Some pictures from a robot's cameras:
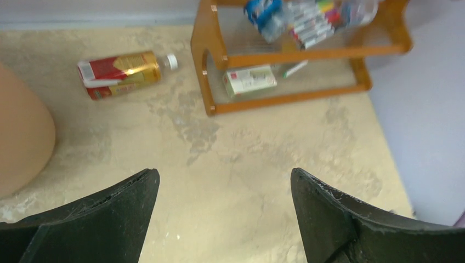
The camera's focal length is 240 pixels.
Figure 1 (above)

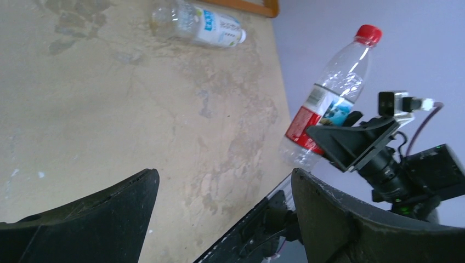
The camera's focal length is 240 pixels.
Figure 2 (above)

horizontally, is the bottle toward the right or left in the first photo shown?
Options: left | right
left

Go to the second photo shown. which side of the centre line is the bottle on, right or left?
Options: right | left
right

